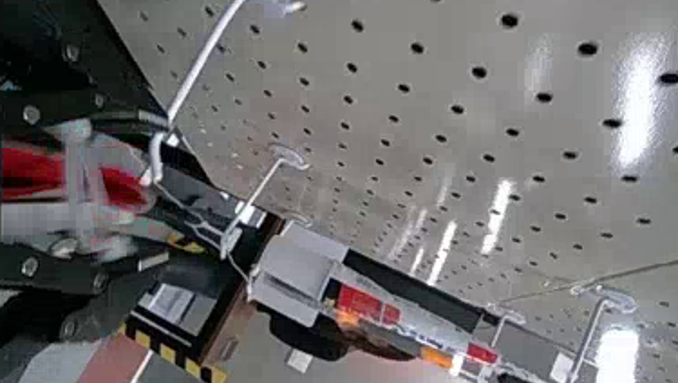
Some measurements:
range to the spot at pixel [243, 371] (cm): 245
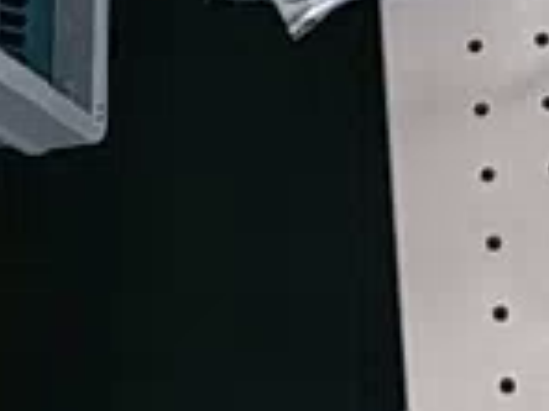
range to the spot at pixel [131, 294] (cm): 36
